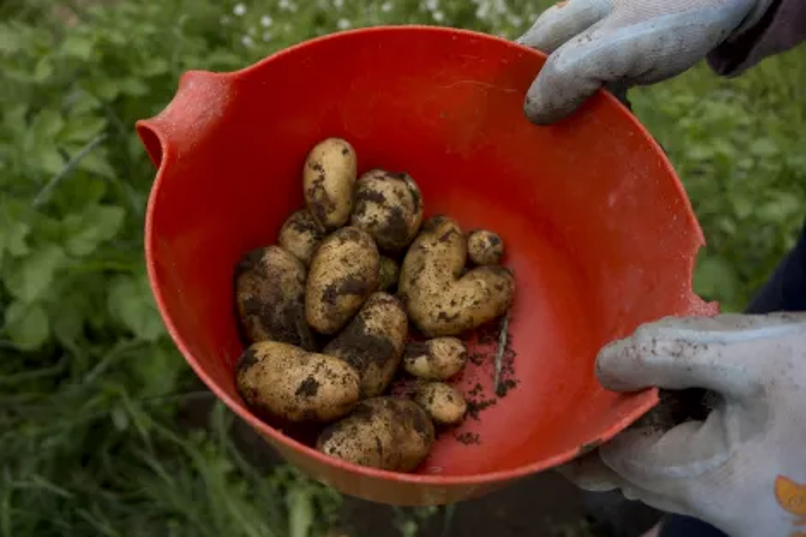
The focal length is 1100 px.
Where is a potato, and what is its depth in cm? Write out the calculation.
Pixel: (295, 383)
Edge pixels: (235, 369), (357, 397)
Size in pixels = √((357 - 235)² + (397 - 369)²) = 125 px
Real size ≈ 7.0 cm
Distance = focal length · real size / size in pixels = 1100 · 7.0 / 125 = 61.6 cm
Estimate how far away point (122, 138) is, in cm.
79.4
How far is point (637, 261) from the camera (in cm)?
66.0
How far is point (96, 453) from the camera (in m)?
0.766
